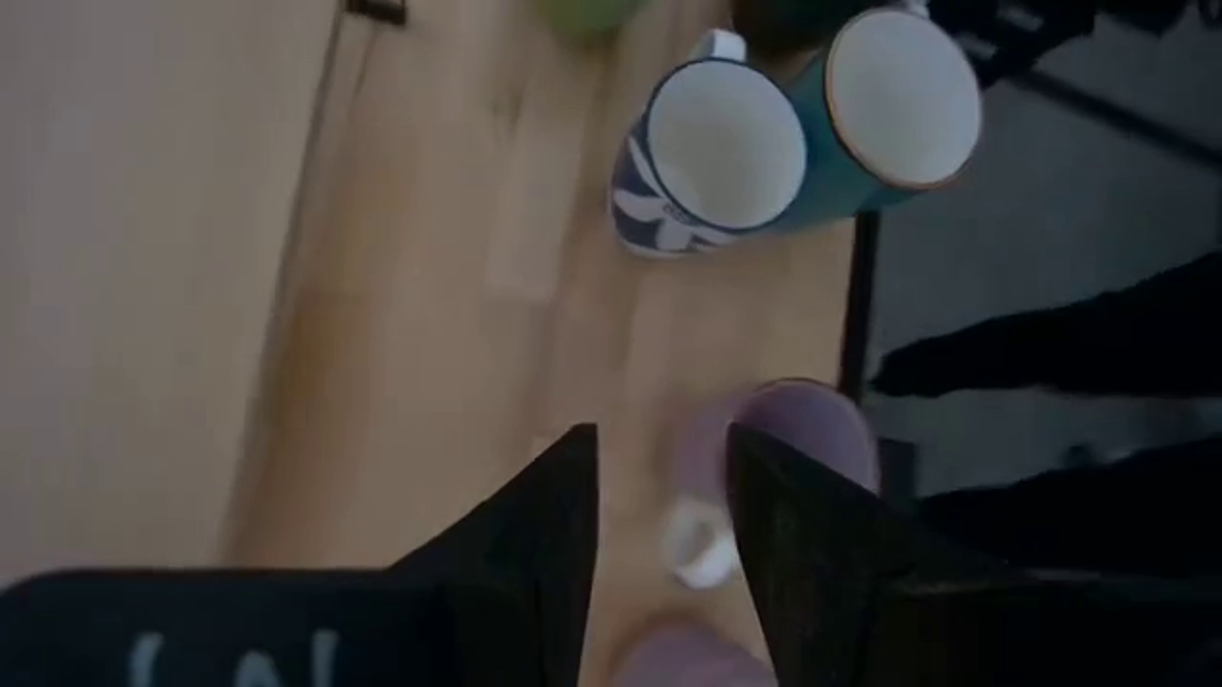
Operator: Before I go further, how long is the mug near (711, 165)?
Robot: ~0.111m.
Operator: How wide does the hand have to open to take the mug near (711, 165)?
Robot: ~0.078m.
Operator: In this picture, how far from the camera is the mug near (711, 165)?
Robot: ~0.286m.
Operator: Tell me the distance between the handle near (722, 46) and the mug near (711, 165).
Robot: ~0.067m.
